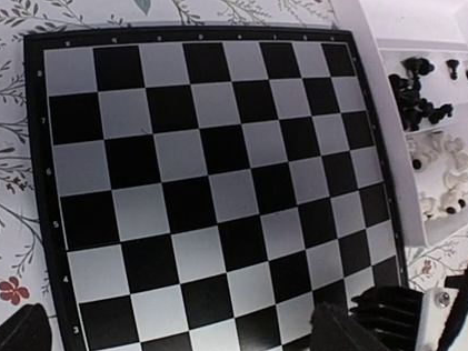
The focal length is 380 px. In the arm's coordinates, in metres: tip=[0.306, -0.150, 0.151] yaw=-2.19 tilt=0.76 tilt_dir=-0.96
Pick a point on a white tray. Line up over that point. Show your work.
White tray: at (392, 3)
Going straight down, the gripper lands at: (115, 277)
Error right in the picture ≈ 0.304 m
Error up in the picture ≈ 0.271 m
Picture right, in the arm's axes = (cos(yaw), sin(yaw)) = (cos(-2.19), sin(-2.19)) = (-0.580, -0.814)
Picture up, in the arm's axes = (-sin(yaw), cos(yaw)) = (0.814, -0.580)
Move = error right × picture right + error up × picture up = 0.304 × (-0.580, -0.814) + 0.271 × (0.814, -0.580) = (0.044, -0.405) m
New position = tip + move = (0.306, -0.150) + (0.044, -0.405) = (0.350, -0.555) m
Distance to move = √(0.044² + (-0.405)²) = 0.407 m
Lined up to begin with (within 0.02 m)? 0.407 ≥ 0.02, so no
